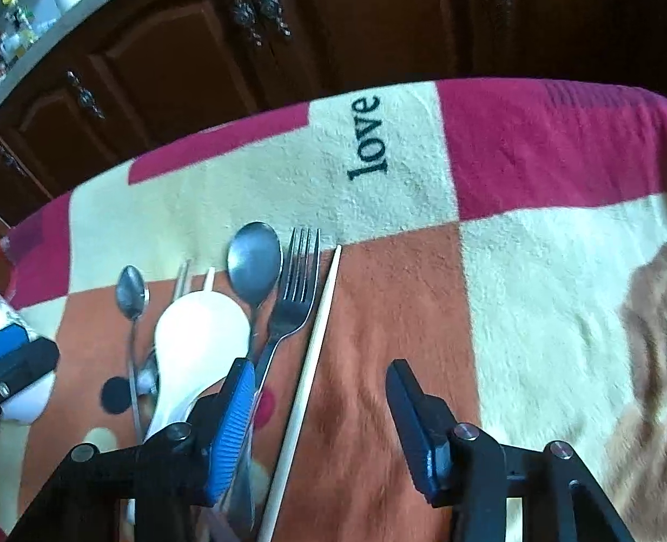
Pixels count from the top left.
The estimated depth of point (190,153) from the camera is 224 mm.
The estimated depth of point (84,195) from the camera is 252 mm.
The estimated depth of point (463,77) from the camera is 522 mm.
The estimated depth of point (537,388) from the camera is 129 mm.
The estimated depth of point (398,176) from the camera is 191 mm.
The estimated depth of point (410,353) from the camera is 156 mm.
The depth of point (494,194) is 175 mm.
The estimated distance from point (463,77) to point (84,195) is 631 mm.
